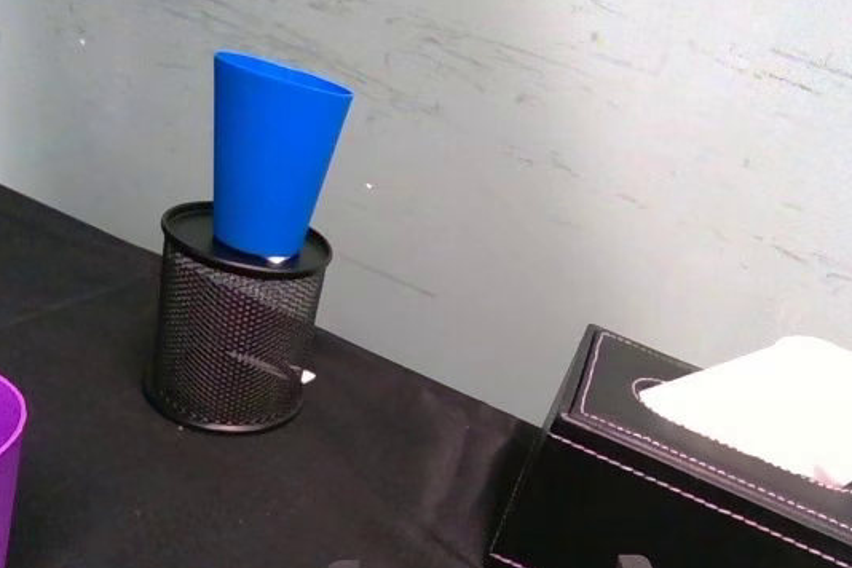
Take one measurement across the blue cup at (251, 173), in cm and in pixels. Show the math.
Real span ≈ 9.3 cm
Endpoints: (227, 246), (287, 68)
Span in pixels = √((287 − 227)² + (246 − 68)²) = 188 px
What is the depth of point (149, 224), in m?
0.827
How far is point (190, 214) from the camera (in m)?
0.322
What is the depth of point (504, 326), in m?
0.707
